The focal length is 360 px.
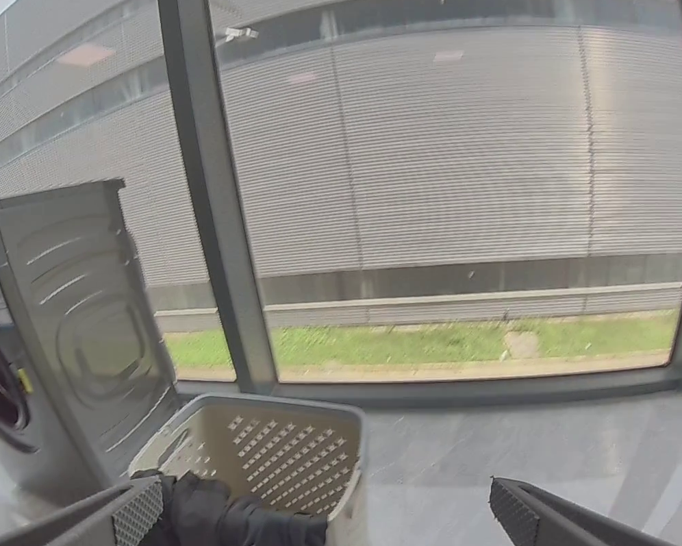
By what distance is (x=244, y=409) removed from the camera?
2.203ft

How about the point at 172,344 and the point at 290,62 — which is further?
the point at 172,344

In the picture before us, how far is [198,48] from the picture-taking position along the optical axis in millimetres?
857

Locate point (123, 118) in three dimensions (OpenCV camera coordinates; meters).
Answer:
(-0.716, -0.533, 1.022)

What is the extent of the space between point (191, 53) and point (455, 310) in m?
1.05

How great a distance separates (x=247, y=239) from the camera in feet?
3.57

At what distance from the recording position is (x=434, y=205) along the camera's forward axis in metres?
0.97

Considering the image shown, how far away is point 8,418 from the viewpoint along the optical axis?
0.66 metres

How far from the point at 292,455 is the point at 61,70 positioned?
1.52m

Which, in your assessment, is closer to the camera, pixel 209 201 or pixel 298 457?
pixel 298 457

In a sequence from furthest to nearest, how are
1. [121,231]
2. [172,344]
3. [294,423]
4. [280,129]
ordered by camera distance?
[172,344], [280,129], [121,231], [294,423]

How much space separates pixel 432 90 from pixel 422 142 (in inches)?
5.60

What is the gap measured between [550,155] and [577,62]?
270 mm

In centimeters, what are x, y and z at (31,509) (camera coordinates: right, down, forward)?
(-93.7, 70.6, 70.3)

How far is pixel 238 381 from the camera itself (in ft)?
3.53

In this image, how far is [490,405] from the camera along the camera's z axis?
1.04 meters

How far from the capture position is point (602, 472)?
704 millimetres

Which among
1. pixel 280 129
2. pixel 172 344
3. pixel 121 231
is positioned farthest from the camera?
pixel 172 344

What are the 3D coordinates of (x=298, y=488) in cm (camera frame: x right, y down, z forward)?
(-9.0, 47.3, 69.5)

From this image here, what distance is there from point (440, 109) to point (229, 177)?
621mm

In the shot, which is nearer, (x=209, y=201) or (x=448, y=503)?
(x=448, y=503)

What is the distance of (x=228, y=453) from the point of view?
701 mm

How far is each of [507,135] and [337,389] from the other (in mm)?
933
